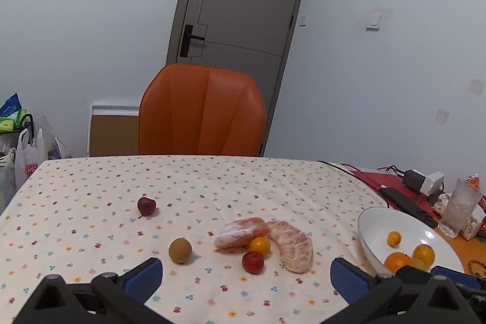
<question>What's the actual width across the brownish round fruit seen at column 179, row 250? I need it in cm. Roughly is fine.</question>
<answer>It's about 3 cm across.</answer>
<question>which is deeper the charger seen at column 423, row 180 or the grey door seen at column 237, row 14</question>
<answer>My answer is the grey door.</answer>
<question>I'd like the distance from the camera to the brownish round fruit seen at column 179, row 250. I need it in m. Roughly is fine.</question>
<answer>Approximately 0.26 m.</answer>
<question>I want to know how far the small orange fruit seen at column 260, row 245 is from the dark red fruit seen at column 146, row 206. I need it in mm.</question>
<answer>I'd say 154 mm.</answer>
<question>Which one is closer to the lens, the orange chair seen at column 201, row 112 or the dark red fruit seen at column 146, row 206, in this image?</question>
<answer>The closer one is the dark red fruit.</answer>
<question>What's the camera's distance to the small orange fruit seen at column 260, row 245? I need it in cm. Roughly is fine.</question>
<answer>Somewhere near 29 cm.</answer>
